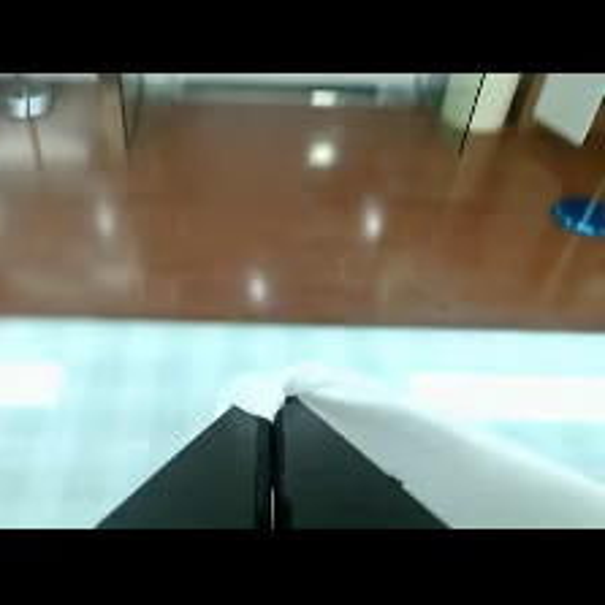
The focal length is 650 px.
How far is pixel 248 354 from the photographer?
0.78m

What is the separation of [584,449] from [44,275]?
69.9cm

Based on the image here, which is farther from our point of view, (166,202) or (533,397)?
(166,202)

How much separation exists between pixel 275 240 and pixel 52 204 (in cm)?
34.2

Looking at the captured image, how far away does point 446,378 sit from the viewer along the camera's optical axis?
0.78 m

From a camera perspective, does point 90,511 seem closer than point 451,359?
Yes

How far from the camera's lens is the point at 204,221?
0.98 m

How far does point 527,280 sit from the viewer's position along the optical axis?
94.6cm

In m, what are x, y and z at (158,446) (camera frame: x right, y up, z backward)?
(-0.149, -0.150, -0.671)

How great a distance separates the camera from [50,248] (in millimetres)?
903

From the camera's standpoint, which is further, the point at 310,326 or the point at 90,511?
the point at 310,326

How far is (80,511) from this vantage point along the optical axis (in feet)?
2.00

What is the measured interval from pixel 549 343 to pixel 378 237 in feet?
0.95

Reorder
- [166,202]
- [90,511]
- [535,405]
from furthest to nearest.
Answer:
[166,202] → [535,405] → [90,511]

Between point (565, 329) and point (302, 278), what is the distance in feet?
1.18

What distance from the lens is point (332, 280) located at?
0.91 metres

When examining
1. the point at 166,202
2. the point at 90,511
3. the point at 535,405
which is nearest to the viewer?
the point at 90,511

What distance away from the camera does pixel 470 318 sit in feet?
2.86

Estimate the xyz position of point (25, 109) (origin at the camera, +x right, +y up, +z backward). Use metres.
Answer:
(-0.505, 0.353, -1.179)

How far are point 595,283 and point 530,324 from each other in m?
0.15

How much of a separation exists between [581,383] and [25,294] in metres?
0.71

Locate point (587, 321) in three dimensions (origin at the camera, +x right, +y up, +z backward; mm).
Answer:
(386, -26, -898)

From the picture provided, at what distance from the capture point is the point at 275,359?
0.78 m
